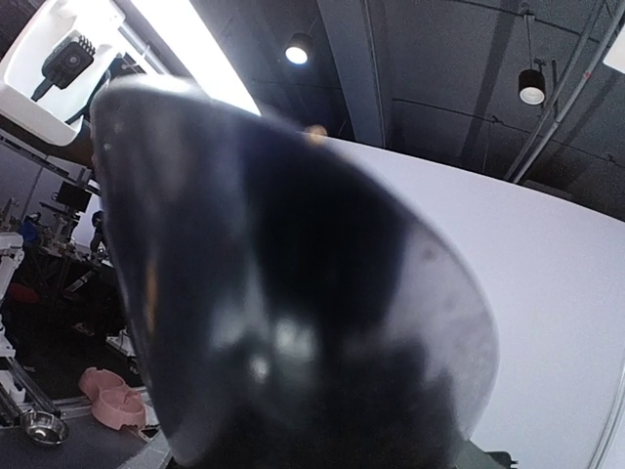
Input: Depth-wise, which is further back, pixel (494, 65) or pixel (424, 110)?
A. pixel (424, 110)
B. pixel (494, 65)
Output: A.
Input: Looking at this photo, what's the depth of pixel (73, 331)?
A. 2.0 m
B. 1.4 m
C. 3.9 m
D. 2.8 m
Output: D.
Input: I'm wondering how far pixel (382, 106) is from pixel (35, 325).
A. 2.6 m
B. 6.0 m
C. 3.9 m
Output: C.
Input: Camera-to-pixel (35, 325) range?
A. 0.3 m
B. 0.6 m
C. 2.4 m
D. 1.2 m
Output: C.
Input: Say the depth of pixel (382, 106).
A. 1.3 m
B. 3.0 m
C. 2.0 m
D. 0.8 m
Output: B.
